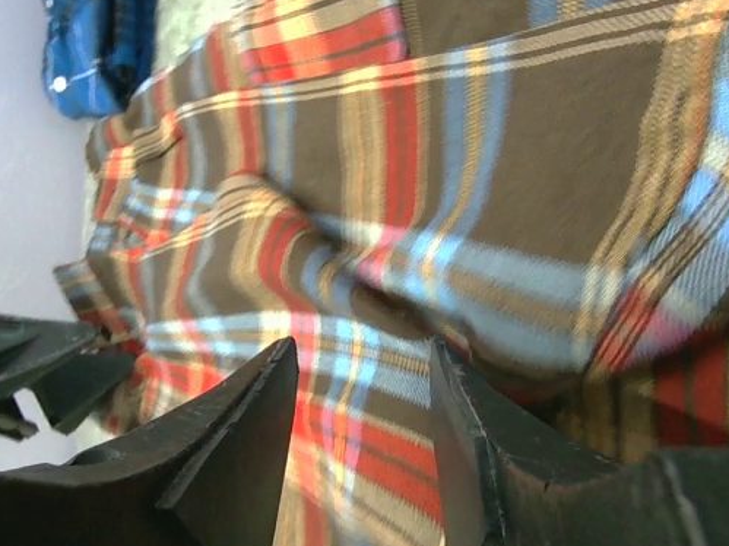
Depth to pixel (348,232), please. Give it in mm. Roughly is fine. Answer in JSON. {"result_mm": 193}
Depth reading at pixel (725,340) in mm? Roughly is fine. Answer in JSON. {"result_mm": 100}
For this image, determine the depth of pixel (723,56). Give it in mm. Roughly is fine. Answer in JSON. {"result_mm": 92}
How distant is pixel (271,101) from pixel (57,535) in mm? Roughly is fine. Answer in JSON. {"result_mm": 210}
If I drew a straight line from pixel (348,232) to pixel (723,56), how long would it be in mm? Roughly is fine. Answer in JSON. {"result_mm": 122}
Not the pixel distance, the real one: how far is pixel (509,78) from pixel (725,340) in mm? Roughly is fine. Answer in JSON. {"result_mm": 74}
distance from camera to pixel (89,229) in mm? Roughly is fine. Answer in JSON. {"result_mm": 649}
